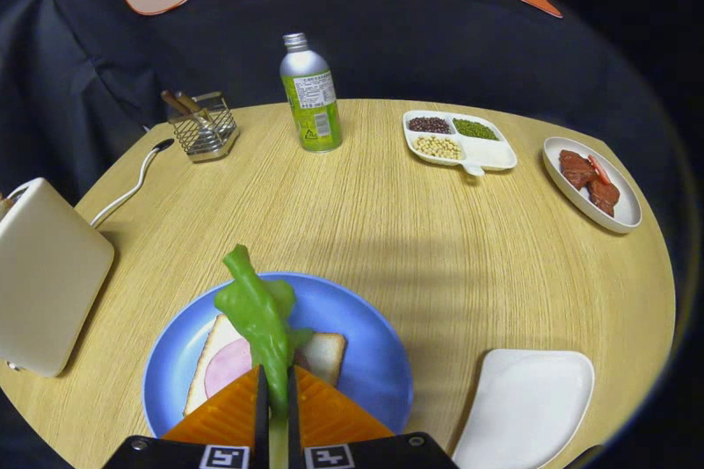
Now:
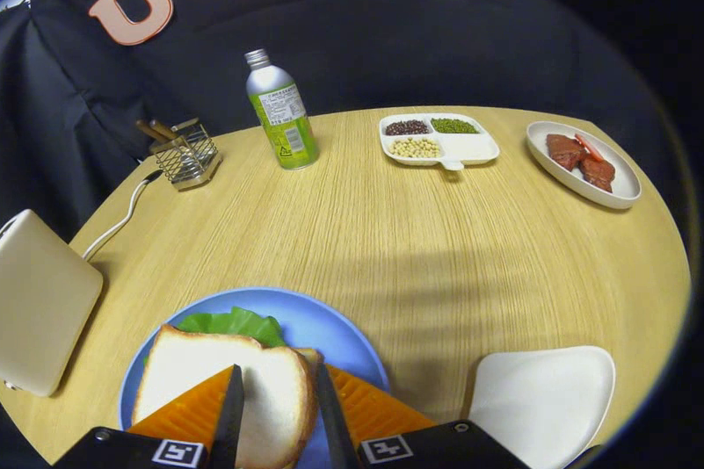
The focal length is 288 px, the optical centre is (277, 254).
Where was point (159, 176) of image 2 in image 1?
[171, 144]
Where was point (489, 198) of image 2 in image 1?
[503, 204]
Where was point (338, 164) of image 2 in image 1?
[362, 152]
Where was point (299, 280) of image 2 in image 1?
[325, 266]
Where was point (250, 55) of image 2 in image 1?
[289, 38]
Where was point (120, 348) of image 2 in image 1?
[136, 325]
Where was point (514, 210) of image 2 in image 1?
[524, 219]
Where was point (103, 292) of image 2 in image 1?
[114, 264]
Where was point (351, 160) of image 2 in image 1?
[374, 149]
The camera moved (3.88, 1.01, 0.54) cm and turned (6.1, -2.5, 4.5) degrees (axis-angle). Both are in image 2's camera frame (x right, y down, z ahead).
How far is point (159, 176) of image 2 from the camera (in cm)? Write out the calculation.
Match in image 1: (171, 144)
Lens distortion: too large to triangulate
Estimated depth ~ 58.3 cm
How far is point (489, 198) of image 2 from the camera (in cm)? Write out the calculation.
Match in image 1: (503, 204)
Lens distortion: too large to triangulate
Estimated depth ~ 24.3 cm
